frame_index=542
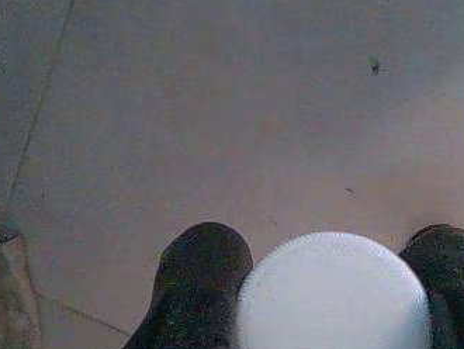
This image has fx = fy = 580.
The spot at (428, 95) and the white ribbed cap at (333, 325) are 54 centimeters apart.
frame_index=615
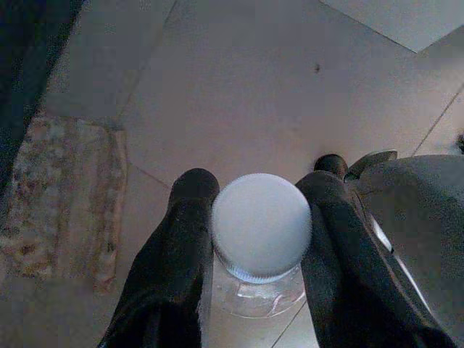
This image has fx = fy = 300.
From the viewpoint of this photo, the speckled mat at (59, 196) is 65 centimeters away.
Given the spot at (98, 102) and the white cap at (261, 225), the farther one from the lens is the spot at (98, 102).
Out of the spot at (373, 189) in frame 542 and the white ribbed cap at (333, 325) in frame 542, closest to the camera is the white ribbed cap at (333, 325) in frame 542.
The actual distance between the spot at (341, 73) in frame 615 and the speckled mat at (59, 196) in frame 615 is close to 65 centimeters.
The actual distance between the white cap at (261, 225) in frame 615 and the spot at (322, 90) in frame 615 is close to 56 centimeters.
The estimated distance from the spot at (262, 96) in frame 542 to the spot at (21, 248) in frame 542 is 31 centimeters.
